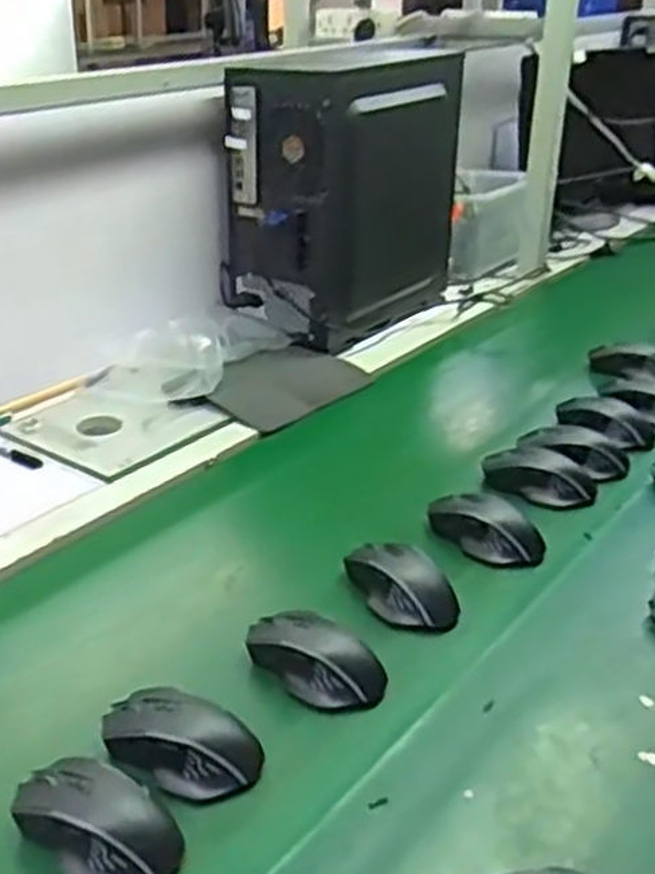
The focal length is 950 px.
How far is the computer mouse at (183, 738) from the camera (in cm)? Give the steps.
Endpoints: (115, 702), (253, 786)
True size ≈ 11.5 cm
Apparent size = √((253 - 115)² + (786 - 702)²) = 162 px
Distance from the camera = focal length × true size / apparent size = 950 × 11.5 / 162 = 67.4 cm
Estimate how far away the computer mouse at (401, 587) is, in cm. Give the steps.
Endpoints: (352, 586), (452, 586)
True size ≈ 8.8 cm
Apparent size = 452 - 352 = 100 px
Distance from the camera = focal length × true size / apparent size = 950 × 8.8 / 100 = 83.6 cm
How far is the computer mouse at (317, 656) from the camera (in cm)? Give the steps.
Endpoints: (258, 620), (378, 703)
True size ≈ 11.8 cm
Apparent size = √((378 - 258)² + (703 - 620)²) = 146 px
Distance from the camera = focal length × true size / apparent size = 950 × 11.8 / 146 = 76.8 cm
